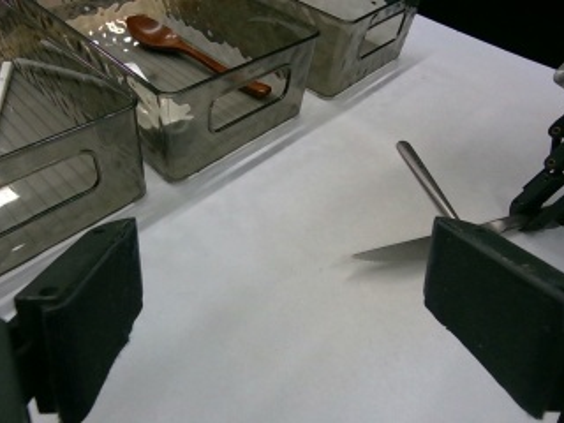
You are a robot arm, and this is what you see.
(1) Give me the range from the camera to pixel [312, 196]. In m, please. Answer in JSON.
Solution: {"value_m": 0.293}
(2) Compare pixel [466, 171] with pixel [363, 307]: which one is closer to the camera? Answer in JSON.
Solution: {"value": "pixel [363, 307]"}
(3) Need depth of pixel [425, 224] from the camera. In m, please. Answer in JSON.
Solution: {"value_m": 0.291}
